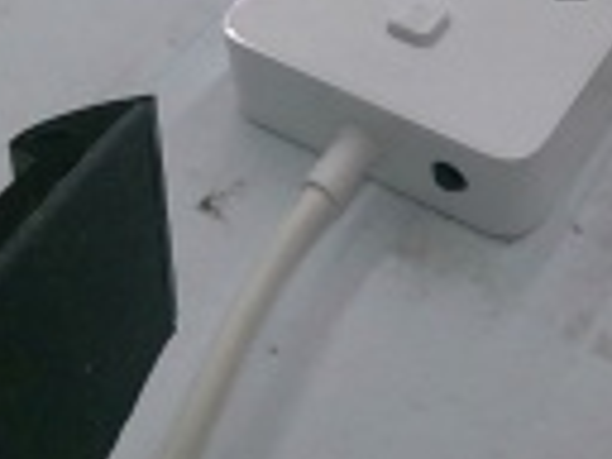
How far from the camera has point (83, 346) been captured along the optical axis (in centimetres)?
9.1

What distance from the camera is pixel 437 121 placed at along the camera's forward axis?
0.226 m

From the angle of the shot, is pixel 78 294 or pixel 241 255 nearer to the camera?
pixel 78 294

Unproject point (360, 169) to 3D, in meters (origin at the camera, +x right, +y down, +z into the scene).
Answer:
(0.013, -0.014, 0.242)

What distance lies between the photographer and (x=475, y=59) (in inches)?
9.26

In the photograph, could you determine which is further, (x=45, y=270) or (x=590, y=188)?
(x=590, y=188)

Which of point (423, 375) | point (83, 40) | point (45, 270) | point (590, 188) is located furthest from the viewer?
point (83, 40)

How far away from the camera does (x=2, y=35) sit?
0.997 ft

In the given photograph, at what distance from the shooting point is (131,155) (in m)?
0.100

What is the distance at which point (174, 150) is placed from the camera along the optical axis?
0.271 meters

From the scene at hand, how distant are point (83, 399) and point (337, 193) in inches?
5.99

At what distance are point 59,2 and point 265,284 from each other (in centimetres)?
12.6

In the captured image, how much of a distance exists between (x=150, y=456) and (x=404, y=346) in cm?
5.7

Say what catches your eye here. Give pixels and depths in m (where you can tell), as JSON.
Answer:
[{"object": "white cord", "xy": [227, 375]}, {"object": "square switch", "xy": [418, 21], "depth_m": 0.242}]

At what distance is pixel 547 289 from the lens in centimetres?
23.2

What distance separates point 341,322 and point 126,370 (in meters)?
0.138

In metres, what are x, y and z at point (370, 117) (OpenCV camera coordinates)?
(0.015, -0.026, 0.235)

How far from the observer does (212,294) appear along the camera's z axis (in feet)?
0.803
